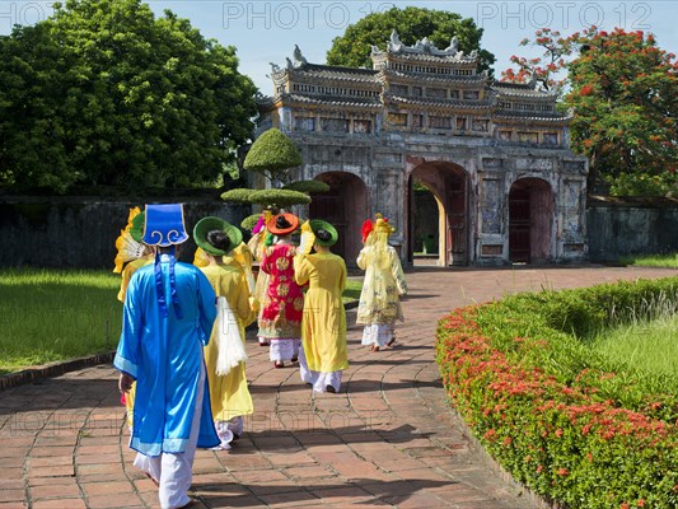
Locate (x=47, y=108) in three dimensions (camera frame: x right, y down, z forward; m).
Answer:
(-7.60, -3.80, 21.73)

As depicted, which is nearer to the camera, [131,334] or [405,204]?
[131,334]

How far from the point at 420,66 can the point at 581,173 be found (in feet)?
23.0

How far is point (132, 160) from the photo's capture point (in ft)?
75.5

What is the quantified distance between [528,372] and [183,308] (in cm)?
220

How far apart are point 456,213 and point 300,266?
20.5 m

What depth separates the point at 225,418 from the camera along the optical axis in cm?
578

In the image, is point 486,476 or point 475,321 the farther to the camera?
point 475,321

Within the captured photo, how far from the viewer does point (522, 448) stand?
476 cm

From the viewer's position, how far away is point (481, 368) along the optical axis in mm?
5698

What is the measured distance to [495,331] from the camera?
7217 millimetres

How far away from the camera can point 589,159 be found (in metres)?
32.7

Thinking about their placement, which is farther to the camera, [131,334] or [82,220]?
[82,220]

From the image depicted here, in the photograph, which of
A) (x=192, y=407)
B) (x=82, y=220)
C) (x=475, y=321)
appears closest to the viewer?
(x=192, y=407)

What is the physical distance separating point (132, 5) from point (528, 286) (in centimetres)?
1375

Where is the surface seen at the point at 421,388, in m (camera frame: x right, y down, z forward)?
(0.78, 1.27, 7.86)

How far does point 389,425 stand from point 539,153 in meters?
23.3

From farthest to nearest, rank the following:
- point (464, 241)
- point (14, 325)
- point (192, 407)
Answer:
point (464, 241), point (14, 325), point (192, 407)

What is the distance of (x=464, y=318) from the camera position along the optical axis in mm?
8176

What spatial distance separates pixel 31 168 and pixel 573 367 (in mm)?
19217

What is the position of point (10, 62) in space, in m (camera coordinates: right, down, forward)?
(-8.60, -5.02, 21.84)

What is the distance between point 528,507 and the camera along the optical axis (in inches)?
185

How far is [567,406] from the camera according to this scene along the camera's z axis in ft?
14.8
